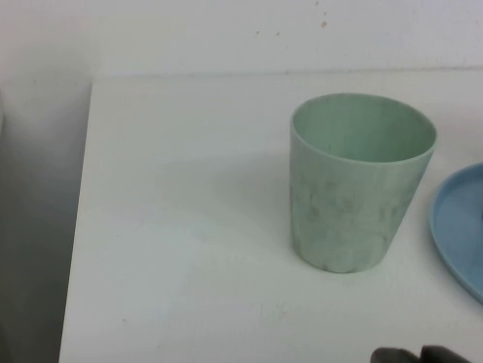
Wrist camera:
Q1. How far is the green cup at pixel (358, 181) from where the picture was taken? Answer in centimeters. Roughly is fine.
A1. about 31 cm

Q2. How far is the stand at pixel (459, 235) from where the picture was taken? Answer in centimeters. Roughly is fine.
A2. about 40 cm

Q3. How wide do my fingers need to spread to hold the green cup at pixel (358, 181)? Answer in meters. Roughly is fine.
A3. about 0.07 m

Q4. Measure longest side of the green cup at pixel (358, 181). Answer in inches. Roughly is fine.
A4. about 4 in

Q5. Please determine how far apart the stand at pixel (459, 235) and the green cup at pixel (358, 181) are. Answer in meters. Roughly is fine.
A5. about 0.13 m

